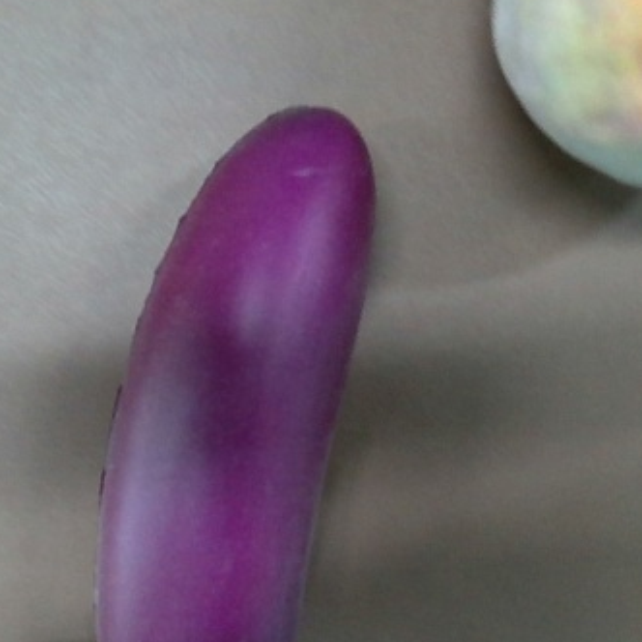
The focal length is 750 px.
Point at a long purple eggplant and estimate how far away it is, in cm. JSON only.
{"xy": [246, 329], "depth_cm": 11.6}
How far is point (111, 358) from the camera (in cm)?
15.5
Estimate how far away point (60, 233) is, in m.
0.150
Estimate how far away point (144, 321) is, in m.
0.126
